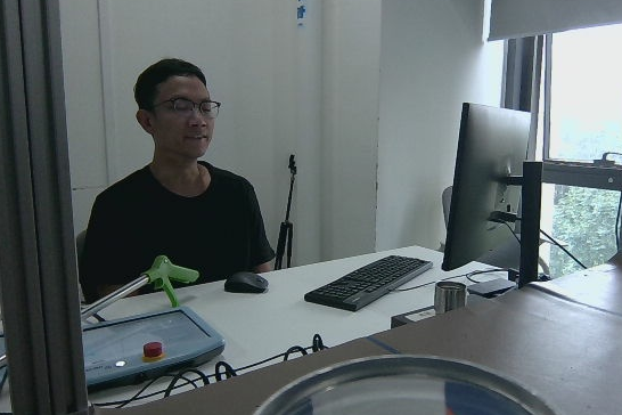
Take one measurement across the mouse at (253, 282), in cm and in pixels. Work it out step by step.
True size ≈ 10.0 cm
Edges: (226, 282), (268, 282)
Apparent size = 268 - 226 = 42 px
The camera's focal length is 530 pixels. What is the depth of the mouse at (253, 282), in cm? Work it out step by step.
Depth = focal length · true size / apparent size = 530 · 10.0 / 42 = 126.2 cm
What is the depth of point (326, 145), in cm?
264.8
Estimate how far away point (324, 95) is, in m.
2.621
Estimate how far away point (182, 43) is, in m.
2.454
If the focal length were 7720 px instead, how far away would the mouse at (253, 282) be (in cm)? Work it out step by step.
Depth = focal length · true size / apparent size = 7720 · 10.0 / 42 = 1838.1 cm
